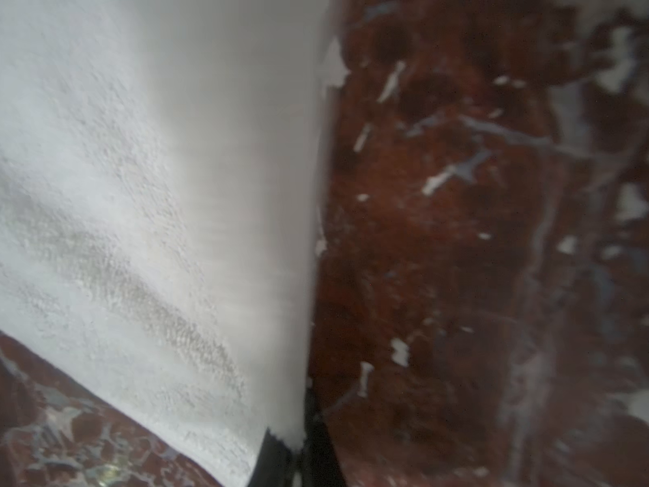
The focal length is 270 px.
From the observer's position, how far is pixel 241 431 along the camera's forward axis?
0.337ft

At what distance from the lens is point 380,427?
9.8 centimetres

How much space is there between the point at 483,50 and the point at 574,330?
77 mm

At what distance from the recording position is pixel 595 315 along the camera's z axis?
86 millimetres

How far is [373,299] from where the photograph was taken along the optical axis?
9.0cm

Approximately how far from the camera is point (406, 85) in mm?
78

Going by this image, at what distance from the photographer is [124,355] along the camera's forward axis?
0.10m

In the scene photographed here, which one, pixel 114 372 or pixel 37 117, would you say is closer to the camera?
pixel 37 117

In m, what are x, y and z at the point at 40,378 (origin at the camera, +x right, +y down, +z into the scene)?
(-0.129, 0.058, 0.109)

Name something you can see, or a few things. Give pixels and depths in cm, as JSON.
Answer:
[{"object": "cloth", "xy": [82, 190], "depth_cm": 8.2}]

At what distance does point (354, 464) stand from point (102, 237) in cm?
11.8

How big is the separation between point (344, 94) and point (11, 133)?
10.7cm

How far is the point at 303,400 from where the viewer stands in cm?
8.6

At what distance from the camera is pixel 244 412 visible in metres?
0.10

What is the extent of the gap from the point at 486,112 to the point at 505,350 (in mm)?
65

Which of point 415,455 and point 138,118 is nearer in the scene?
point 138,118

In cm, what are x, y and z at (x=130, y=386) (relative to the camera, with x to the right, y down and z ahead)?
(-8.0, 5.5, 10.3)
